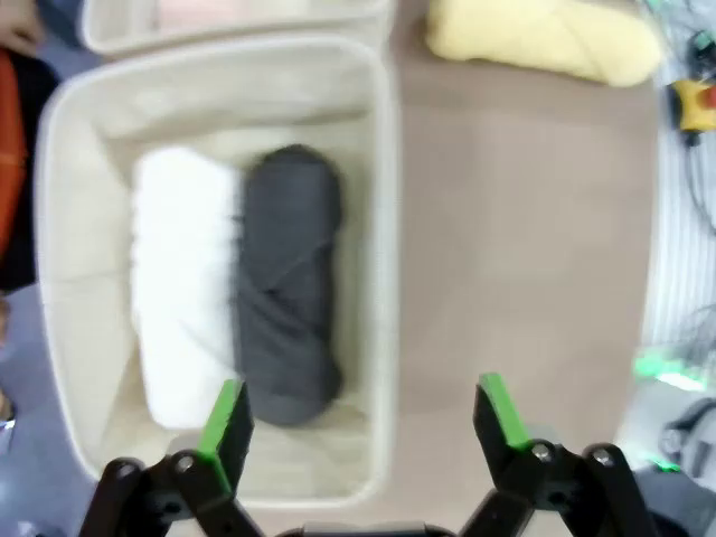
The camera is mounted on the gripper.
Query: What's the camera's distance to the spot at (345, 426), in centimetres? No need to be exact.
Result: 32 centimetres.
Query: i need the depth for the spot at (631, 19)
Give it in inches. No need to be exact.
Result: 10 inches.
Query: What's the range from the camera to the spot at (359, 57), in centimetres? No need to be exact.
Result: 20 centimetres.
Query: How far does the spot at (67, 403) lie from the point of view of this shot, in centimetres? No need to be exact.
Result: 22 centimetres.
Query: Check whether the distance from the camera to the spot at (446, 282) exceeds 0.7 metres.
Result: No.
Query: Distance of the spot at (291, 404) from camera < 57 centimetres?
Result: Yes.
